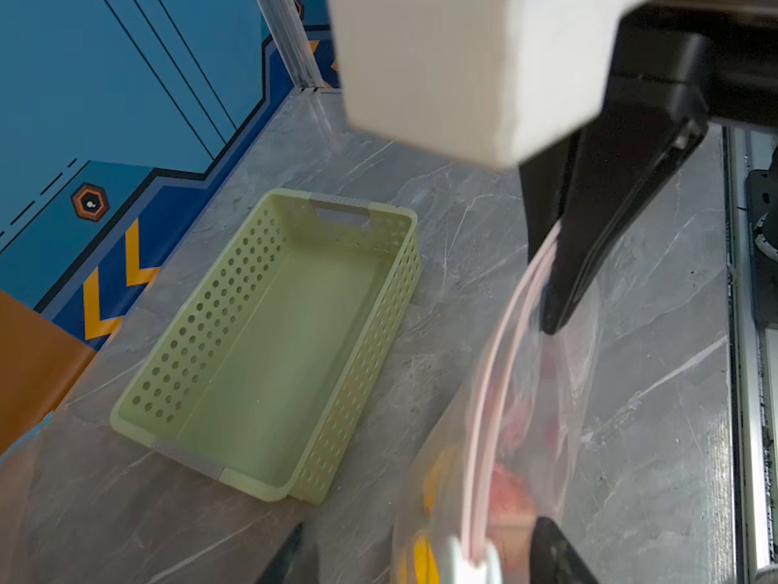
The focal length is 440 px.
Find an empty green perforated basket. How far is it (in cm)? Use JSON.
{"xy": [275, 343], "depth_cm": 52.1}
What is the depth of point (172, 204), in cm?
67.8
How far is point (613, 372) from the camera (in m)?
0.431
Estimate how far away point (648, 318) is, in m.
0.456
